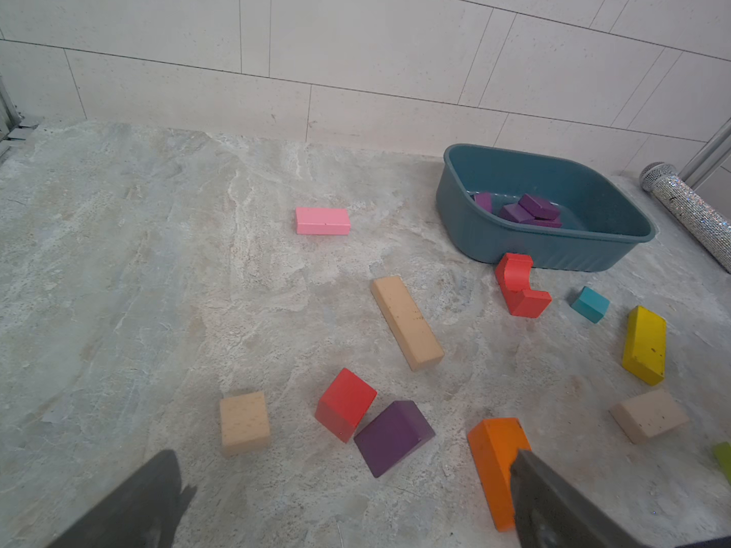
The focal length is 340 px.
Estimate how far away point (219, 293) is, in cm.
30.5
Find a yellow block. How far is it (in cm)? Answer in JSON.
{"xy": [644, 360], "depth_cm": 32.5}
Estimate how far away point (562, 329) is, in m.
0.35
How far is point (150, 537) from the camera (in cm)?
7.9
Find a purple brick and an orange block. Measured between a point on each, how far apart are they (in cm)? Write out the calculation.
Purple brick: at (399, 430), depth ~ 22.8 cm
Orange block: at (498, 436), depth ~ 23.8 cm
Offset in the image plane ~ 7.1 cm
Depth offset = 23.8 - 22.8 = 1.0 cm
Distance = sqrt(offset in the image plane**2 + depth offset**2) = sqrt(7.1**2 + 1.0**2) = 7.2 cm
